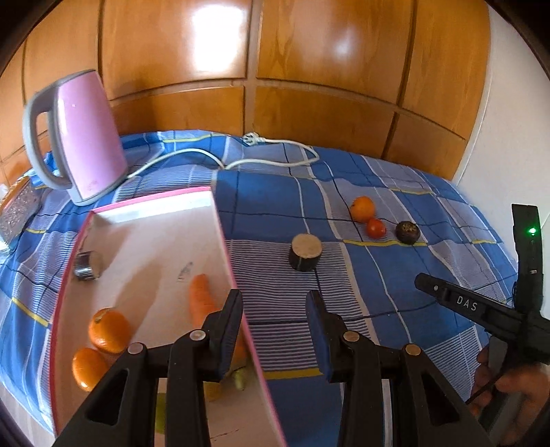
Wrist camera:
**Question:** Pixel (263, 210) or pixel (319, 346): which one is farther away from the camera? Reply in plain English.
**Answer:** Pixel (263, 210) lies farther out.

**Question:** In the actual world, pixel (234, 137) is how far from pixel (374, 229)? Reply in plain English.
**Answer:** Roughly 365 mm.

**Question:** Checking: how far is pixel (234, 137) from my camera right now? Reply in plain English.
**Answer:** Maybe 445 mm.

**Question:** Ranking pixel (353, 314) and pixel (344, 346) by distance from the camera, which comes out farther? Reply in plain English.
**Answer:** It would be pixel (353, 314).

